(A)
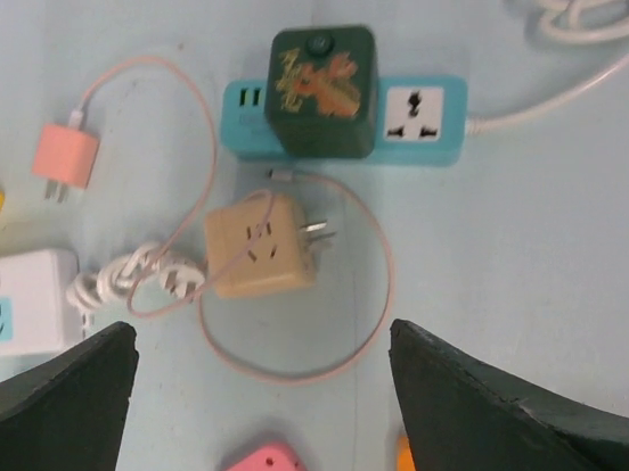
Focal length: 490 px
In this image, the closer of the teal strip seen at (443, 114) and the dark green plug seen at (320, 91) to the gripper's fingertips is the dark green plug.
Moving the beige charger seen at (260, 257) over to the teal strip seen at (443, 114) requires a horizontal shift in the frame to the right.
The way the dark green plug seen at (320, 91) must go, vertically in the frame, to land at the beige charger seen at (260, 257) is down.
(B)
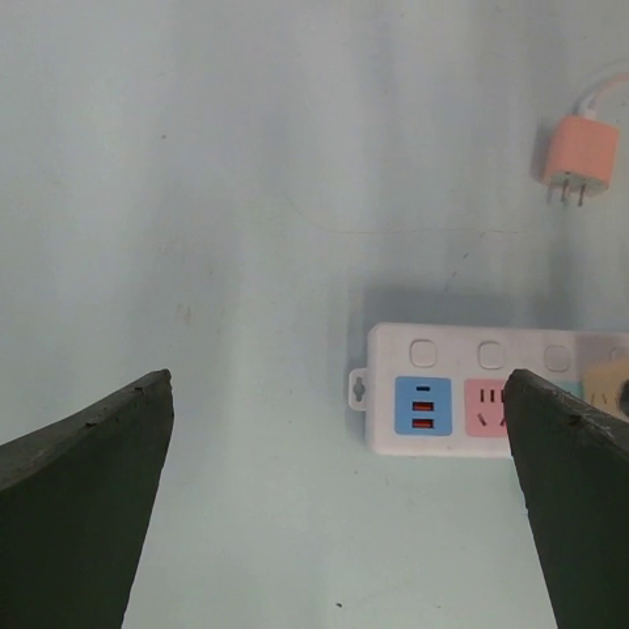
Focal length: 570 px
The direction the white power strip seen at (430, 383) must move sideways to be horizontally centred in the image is left.
